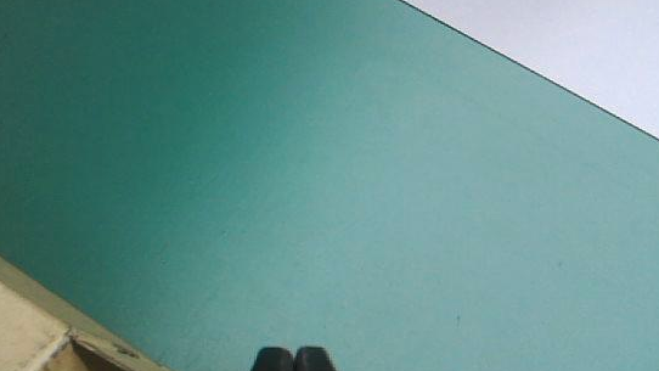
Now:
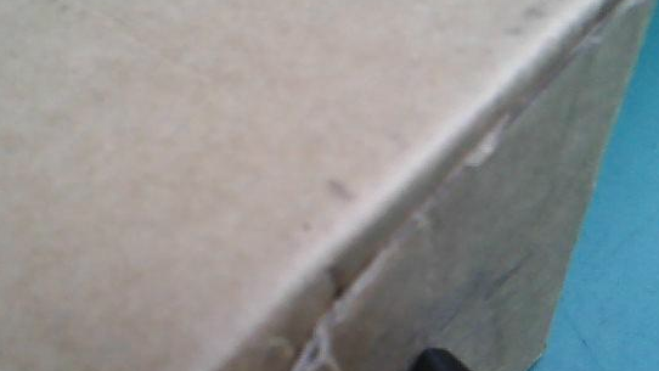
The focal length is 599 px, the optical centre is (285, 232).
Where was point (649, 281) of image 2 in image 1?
[211, 344]
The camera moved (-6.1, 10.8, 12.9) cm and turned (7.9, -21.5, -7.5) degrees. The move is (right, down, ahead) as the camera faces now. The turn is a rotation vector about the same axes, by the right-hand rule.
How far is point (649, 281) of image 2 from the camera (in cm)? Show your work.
Same point in image 1: (211, 344)
Lens distortion: small
Corrected for the turn = (211, 344) rotated by (-7.9, 21.5, 7.5) degrees = (420, 440)
Parallax in x = 420 - 649 = -229 px
Pixels from centre = 420 - 285 = 135 px
Depth = (focal length * move right - pixels from centre * move ahead) / parallax = (599 * (-6.1) - 135 * 12.9) / (-229) = (-3653.9 - 1741.5) / (-229) = -5395.4 / (-229) = 23.6 cm
